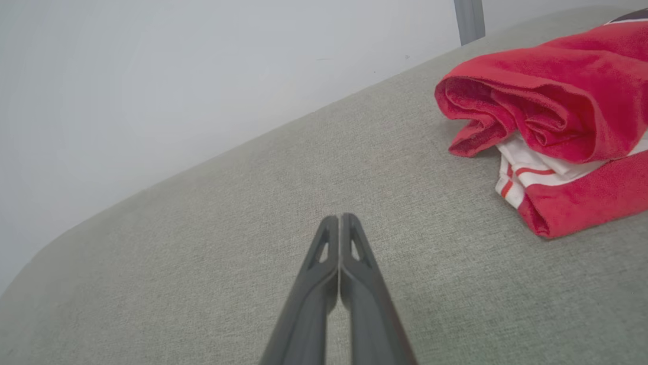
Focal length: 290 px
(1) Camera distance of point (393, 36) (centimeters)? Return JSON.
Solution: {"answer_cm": 53.0}
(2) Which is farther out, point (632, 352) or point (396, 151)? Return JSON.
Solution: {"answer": "point (396, 151)"}
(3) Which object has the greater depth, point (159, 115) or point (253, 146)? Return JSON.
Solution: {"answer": "point (159, 115)"}
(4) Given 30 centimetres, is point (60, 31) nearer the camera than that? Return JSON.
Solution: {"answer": false}
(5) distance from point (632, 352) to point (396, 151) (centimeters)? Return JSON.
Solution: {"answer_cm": 18.8}
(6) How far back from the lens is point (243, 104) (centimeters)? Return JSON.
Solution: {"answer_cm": 58.8}
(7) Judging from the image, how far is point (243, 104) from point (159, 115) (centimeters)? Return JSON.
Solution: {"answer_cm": 17.0}
